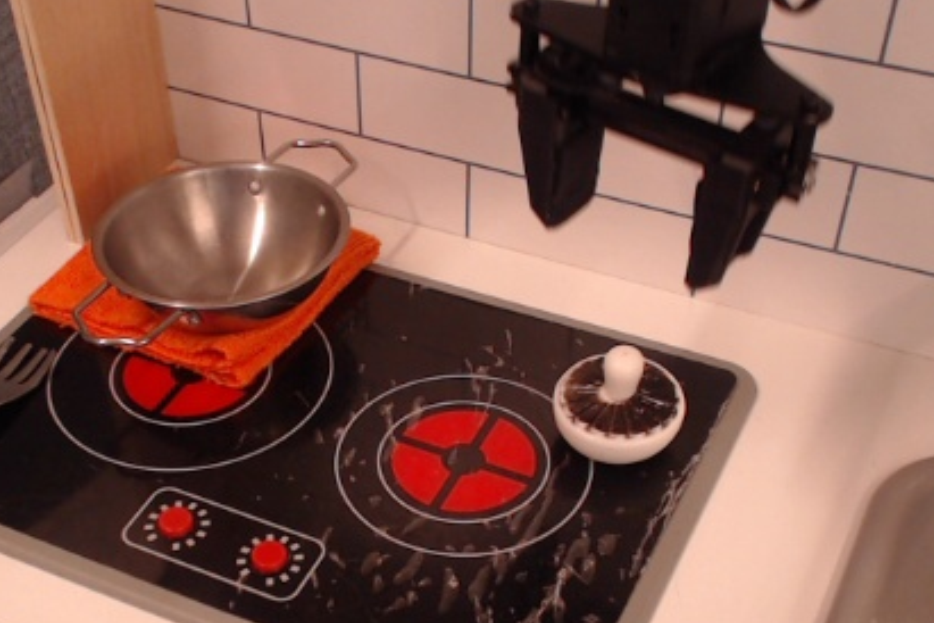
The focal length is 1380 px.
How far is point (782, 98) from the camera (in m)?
0.378
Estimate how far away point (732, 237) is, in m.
0.402
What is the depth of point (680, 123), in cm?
40.2
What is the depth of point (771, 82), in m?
0.383
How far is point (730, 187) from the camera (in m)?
0.390
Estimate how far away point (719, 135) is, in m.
0.398
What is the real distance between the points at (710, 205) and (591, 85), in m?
0.054
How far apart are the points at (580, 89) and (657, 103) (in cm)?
2.4
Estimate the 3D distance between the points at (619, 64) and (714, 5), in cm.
3.1
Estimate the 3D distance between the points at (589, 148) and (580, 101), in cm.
2.7
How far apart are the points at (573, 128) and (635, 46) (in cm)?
4.6
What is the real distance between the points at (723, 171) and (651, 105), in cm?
3.6
